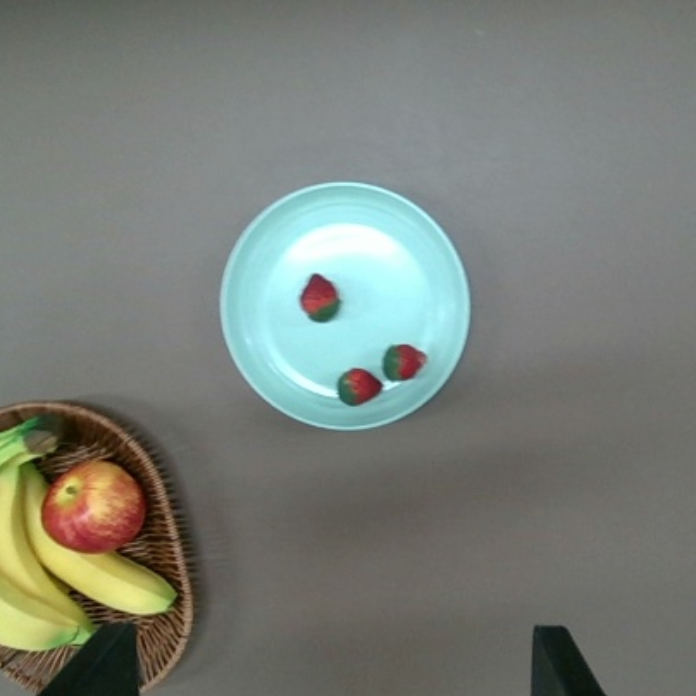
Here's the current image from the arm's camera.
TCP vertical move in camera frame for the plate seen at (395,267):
Up
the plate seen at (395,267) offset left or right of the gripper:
23 mm to the right
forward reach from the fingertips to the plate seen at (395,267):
393 mm
